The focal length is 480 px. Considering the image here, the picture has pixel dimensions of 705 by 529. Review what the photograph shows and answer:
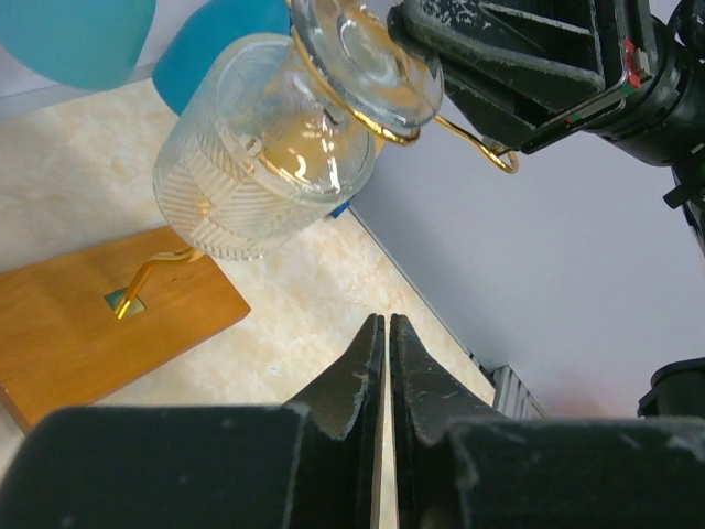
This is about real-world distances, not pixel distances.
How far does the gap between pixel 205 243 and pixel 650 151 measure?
0.769 feet

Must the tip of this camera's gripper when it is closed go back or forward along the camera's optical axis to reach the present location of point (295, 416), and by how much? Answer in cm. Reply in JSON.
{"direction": "back", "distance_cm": 11.5}

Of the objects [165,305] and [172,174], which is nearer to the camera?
[172,174]

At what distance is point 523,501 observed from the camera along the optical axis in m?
0.029

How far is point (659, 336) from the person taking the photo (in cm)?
75.0

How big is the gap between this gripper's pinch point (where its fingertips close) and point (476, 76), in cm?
9.8

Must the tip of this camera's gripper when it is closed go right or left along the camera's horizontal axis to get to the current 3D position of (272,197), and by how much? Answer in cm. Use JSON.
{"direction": "left", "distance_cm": 3.8}

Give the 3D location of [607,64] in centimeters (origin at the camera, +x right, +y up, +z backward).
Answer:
(9.5, 7.5, -17.0)

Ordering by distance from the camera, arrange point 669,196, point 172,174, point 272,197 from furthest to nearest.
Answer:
point 669,196
point 172,174
point 272,197

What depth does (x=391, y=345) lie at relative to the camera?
115 millimetres

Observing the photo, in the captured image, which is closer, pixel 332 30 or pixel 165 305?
pixel 332 30

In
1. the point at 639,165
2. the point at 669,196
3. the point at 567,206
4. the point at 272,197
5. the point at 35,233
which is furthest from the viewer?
the point at 567,206

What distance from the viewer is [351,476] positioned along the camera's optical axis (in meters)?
0.050

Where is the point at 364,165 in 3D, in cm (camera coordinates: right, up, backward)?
(0.4, 3.6, -17.2)

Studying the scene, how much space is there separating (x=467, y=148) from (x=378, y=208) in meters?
0.195

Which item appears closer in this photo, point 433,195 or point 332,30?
point 332,30

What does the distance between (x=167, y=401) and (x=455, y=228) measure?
535 mm

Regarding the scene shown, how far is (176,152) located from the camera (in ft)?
0.586

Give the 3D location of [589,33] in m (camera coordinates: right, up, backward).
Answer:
(0.090, 0.087, -0.172)

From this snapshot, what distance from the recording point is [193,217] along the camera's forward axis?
0.181 metres

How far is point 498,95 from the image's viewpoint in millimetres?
181

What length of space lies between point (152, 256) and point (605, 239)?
634 mm

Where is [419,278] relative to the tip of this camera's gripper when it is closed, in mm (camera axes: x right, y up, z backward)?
(112, -6, -718)

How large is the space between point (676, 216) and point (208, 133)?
71.2 centimetres

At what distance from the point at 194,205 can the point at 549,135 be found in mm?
151

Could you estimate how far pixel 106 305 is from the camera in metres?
0.422

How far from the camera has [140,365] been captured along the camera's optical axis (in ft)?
1.378
